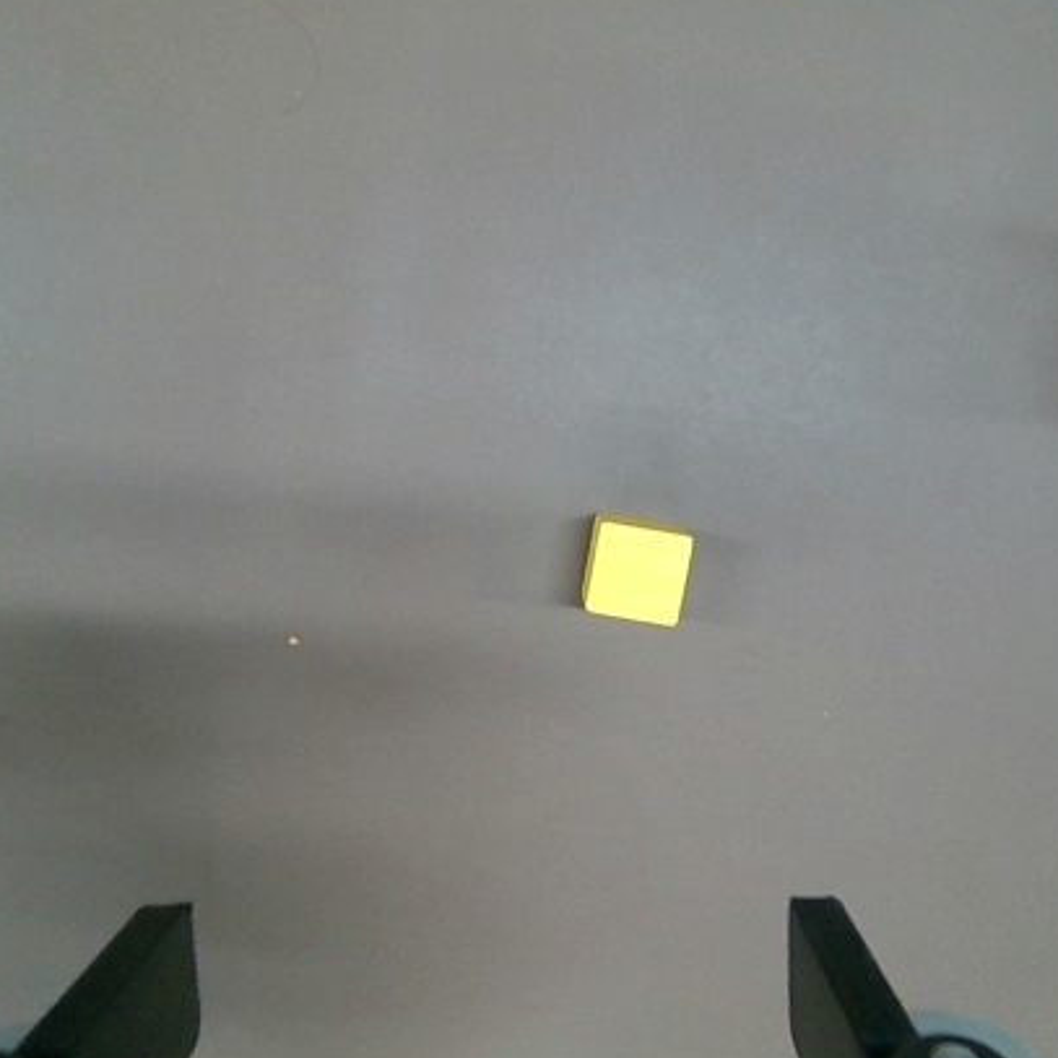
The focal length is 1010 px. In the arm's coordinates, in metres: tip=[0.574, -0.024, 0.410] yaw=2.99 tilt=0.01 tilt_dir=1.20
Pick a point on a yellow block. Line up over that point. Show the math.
Yellow block: pixel (638, 573)
Going straight down, the gripper lands at: (535, 567)
Offset right in the picture ≈ 0.054 m
Offset up in the picture ≈ 0.002 m
Picture right, in the arm's axes = (cos(yaw), sin(yaw)) = (cos(2.99), sin(2.99)) = (-0.989, 0.151)
Picture up, in the arm's axes = (-sin(yaw), cos(yaw)) = (-0.151, -0.989)
Move = offset right × picture right + offset up × picture up = 0.054 × (-0.989, 0.151) + 0.002 × (-0.151, -0.989) = (-0.054, 0.006) m
New position = tip + move = (0.574, -0.024) + (-0.054, 0.006) = (0.520, -0.018) m
Distance to move = √((-0.054)² + 0.006²) = 0.054 m
Lined up already (within 0.02 m)? 0.054 ≥ 0.02, so no
